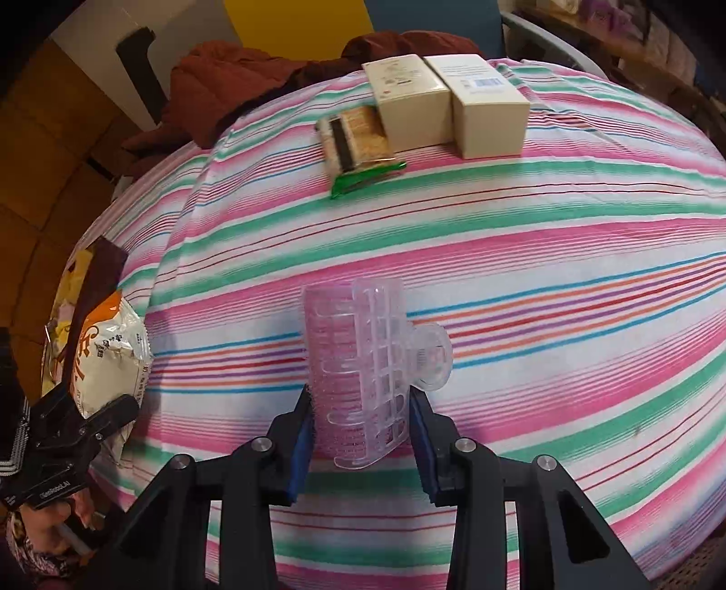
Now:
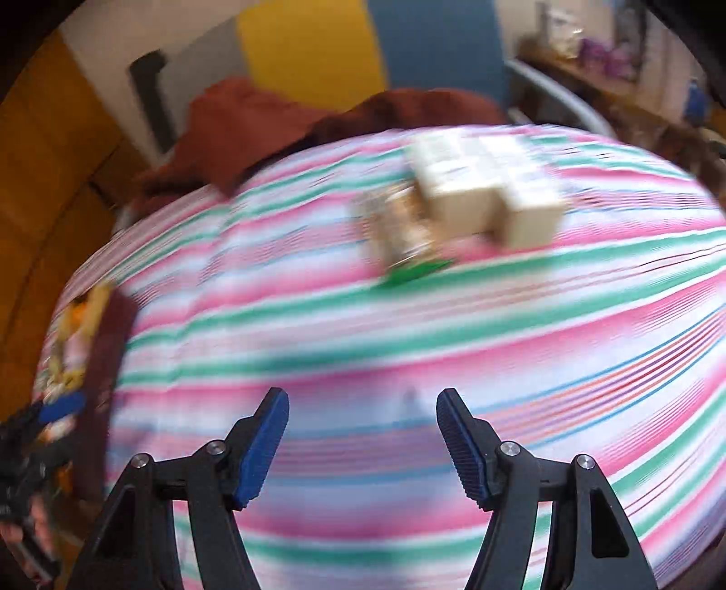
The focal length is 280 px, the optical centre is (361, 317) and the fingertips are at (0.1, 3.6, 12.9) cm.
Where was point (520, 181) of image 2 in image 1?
[479, 85]
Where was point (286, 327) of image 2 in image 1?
[239, 244]
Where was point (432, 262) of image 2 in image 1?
[379, 168]
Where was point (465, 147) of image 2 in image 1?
[424, 64]
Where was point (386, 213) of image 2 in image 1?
[340, 133]
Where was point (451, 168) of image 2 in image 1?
[406, 79]
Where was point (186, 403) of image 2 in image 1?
[155, 326]
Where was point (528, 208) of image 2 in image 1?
[483, 104]
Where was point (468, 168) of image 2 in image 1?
[422, 76]
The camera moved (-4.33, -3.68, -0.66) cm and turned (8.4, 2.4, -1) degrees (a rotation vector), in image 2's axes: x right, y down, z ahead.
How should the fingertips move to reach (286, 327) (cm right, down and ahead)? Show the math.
Match in image 1: (239, 244)
Lens distortion: too large to triangulate
Depth ≈ 20.5 cm
Right of the camera ≈ -5.7 cm
Down from the camera ≈ 0.8 cm
Offset = (right, down, depth) − fingertips = (-5.7, 0.8, 20.5) − (0.1, 3.6, 12.9) = (-5.8, -2.8, 7.6) cm
Between the fingers? no
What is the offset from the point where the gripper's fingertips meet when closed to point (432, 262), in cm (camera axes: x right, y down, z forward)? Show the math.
Match in image 1: (379, 168)
Lens distortion: noticeable, but triangulation still works here
Without the rotation = (379, 168) rotated by (-8.4, -2.4, 1) degrees = (369, 218)
Parallax in x = 369 − 432 = -63 px
Pixels from centre = 369 − 361 = 8 px
Depth = (focal length × move right − pixels from centre × move ahead) / parallax = (280 × (-4.33) − 8 × (-0.66)) / (-63) = (-1212.4 − (-5.28)) / (-63) = -1207.12 / (-63) = 19.2 cm
Right of the camera ≈ 5.1 cm
Down from the camera ≈ -3.9 cm
Offset = (right, down, depth) − fingertips = (5.1, -3.9, 19.2) − (0.1, 3.6, 12.9) = (5.0, -7.5, 6.3) cm
Between the fingers? no
